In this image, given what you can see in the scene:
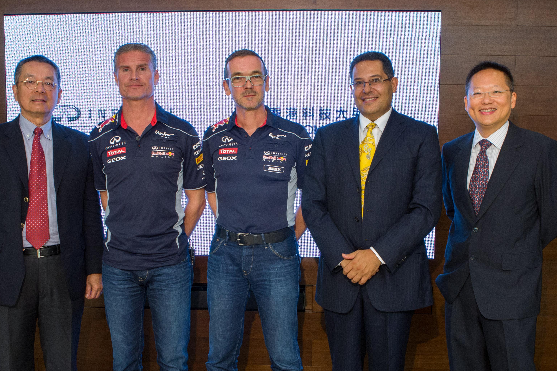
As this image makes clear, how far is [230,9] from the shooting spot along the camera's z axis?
8.75 feet

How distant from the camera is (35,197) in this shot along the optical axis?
203cm

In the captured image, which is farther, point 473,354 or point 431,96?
point 431,96

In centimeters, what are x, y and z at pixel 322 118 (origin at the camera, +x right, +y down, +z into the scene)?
(28, -43, 270)

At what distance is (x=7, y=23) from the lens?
2.72 metres

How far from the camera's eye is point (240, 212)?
209 centimetres

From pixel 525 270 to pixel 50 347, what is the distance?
2297 mm

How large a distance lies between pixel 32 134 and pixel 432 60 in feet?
7.69

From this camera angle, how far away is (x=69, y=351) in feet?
6.82

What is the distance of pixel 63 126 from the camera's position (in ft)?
7.38

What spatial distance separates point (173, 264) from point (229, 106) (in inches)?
43.5

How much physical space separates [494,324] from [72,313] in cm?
202

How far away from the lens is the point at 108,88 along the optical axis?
270cm

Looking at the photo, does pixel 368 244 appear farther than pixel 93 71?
No

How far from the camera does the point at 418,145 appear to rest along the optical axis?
1.98m

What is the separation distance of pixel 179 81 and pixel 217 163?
0.83 m

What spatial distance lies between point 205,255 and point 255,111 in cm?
109

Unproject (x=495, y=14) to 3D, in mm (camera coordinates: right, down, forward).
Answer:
(1347, -1062, 2672)

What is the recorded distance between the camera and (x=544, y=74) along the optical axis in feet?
8.87

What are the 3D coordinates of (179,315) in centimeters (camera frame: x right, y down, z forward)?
(-50, 65, 211)
